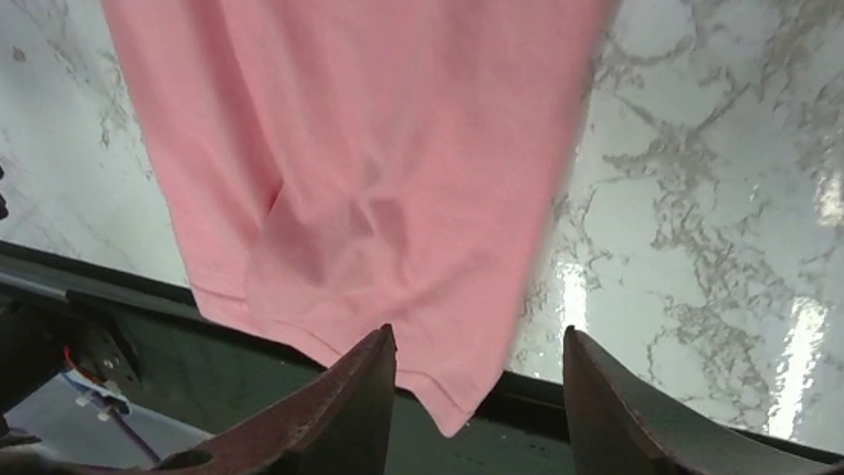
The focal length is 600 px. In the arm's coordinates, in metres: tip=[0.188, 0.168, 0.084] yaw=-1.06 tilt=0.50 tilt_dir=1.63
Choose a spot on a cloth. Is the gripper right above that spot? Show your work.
Cloth: at (354, 64)
Where the gripper would land: (578, 195)
Gap right in the image: about -0.083 m
Gap up in the image: about 0.035 m
Image right, in the arm's axes = (cos(yaw), sin(yaw)) = (cos(-1.06), sin(-1.06)) = (0.489, -0.872)
Image up, in the arm's axes = (-sin(yaw), cos(yaw)) = (0.872, 0.489)
Move = gap right * image right + gap up * image up = -0.083 * (0.489, -0.872) + 0.035 * (0.872, 0.489) = (-0.010, 0.089) m
Target = tip + move = (0.188, 0.168) + (-0.010, 0.089) = (0.178, 0.257) m
Length of the move = sqrt((-0.010)^2 + 0.089^2) = 0.090 m
Lined up (within 0.02 m)? 0.090 >= 0.02, so no
